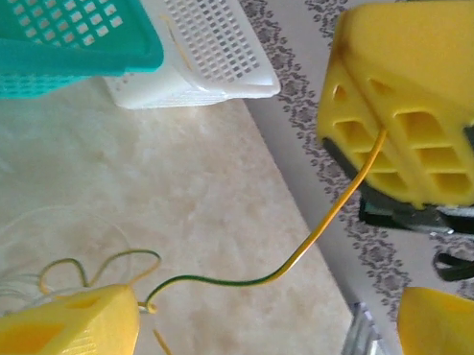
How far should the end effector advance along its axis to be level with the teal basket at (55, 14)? Approximately 0.250m
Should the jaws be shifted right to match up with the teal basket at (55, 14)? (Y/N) N
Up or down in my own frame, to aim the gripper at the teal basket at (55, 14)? Up
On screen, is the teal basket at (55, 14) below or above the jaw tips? Above
